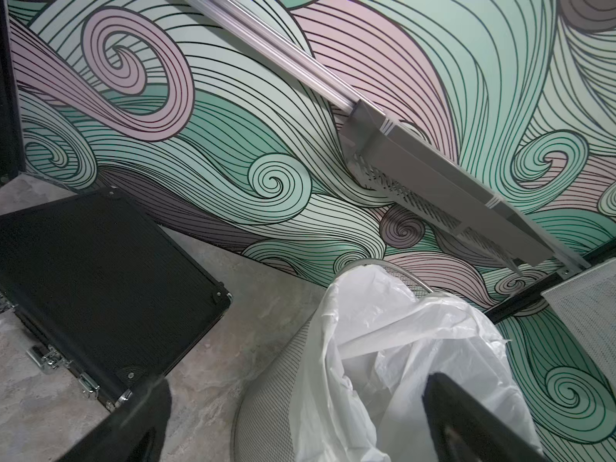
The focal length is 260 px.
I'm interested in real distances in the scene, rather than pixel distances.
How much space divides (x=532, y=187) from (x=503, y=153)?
11.9cm

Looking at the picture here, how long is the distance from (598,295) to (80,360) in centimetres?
94.6

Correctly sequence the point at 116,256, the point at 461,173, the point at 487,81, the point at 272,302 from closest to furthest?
1. the point at 116,256
2. the point at 487,81
3. the point at 461,173
4. the point at 272,302

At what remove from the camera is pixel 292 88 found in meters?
0.426

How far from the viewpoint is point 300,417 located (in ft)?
0.645

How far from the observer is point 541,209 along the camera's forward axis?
592 mm

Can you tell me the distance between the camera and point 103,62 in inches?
15.19

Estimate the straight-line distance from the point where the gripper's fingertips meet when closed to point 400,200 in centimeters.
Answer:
32.1

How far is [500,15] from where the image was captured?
1.253 feet

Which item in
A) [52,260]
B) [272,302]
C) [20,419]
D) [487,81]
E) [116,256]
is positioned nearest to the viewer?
[20,419]

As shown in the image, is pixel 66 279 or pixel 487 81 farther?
pixel 487 81

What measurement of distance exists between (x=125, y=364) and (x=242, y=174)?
344 mm

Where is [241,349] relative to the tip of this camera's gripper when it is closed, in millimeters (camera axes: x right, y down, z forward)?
(-117, 147, 363)

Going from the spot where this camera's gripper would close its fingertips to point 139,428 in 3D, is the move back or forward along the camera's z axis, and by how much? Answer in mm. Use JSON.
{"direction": "back", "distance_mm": 23}

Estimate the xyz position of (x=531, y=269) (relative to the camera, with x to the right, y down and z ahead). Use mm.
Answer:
(596, 96, 714)

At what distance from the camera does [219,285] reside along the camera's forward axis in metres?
0.444

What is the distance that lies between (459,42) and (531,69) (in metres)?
0.130

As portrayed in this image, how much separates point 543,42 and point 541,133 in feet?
0.489

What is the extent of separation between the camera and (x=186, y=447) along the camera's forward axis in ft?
1.092

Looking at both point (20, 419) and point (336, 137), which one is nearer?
point (20, 419)

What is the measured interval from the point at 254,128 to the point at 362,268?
12.05 inches

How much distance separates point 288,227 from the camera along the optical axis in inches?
23.53

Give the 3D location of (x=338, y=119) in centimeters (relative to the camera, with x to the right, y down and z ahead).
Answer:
(5.3, -18.2, 45.9)

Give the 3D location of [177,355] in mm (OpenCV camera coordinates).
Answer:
(-179, 159, 343)

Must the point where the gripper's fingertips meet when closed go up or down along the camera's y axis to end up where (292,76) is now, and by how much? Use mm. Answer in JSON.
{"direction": "up", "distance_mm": 283}

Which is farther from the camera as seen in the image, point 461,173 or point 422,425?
point 461,173

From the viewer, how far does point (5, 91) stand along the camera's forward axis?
15.46 inches
